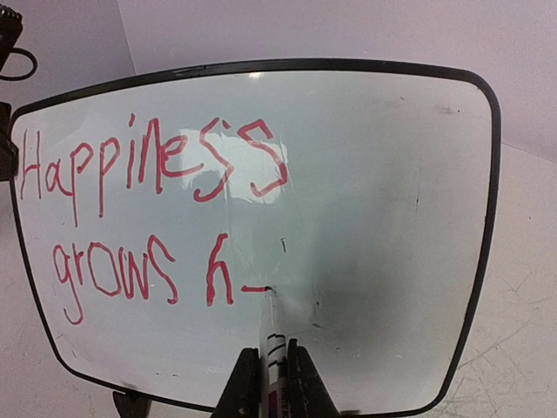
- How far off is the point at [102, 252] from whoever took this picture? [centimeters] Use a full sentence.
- The camera is separated from the point at [102, 252] by 15.3 cm.
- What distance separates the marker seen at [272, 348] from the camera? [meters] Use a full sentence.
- Measured from the camera, the marker seen at [272, 348] is 0.088 m away.
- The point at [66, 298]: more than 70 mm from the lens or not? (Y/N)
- Y
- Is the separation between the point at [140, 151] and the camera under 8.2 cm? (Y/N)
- N
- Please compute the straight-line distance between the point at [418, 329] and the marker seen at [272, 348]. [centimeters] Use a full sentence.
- The segment joining the point at [418, 329] and the marker seen at [272, 348] has a length of 9.7 cm.
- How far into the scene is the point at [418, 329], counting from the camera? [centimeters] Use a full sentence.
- The point at [418, 329] appears at a camera distance of 14.1 cm.
